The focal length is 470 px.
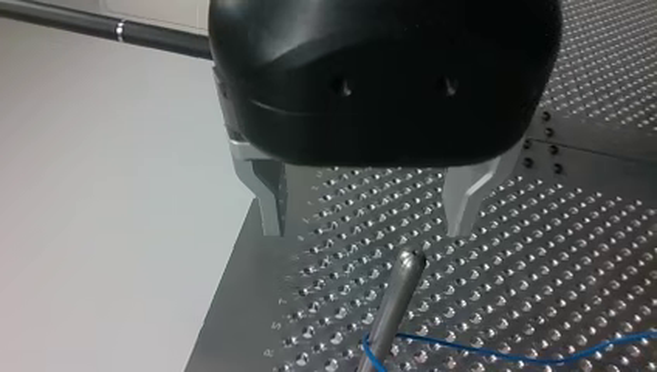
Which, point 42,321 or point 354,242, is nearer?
point 42,321

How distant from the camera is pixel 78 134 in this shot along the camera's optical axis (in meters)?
0.440

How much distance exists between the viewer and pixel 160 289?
0.342 metres

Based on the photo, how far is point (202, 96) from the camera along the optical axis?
50.0cm

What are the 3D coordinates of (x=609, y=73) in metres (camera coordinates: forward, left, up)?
(0.638, -0.373, 0.172)

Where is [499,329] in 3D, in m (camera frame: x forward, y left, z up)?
(0.353, -0.124, -0.096)

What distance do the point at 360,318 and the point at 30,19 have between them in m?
0.572

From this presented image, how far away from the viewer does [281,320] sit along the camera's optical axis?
1.100 feet

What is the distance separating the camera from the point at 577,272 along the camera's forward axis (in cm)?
39.8

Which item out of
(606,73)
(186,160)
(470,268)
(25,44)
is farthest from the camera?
(606,73)

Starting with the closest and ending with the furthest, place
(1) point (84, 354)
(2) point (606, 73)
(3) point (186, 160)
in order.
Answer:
(1) point (84, 354) → (3) point (186, 160) → (2) point (606, 73)

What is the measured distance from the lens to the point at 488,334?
0.350 metres

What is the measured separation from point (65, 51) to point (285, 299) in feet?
1.315

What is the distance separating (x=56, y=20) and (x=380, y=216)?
1.617 ft

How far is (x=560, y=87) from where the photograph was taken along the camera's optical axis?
1.960ft

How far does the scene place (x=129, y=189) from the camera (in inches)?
15.84

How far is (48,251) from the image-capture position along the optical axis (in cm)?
35.2

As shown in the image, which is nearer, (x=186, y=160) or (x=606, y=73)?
(x=186, y=160)

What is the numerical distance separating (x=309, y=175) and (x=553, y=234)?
0.745ft

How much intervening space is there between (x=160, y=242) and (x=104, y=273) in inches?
1.76

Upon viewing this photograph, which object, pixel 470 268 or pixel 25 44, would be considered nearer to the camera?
pixel 470 268

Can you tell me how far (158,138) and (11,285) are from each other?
178mm

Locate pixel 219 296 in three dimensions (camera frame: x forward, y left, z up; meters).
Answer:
(0.342, 0.083, -0.070)
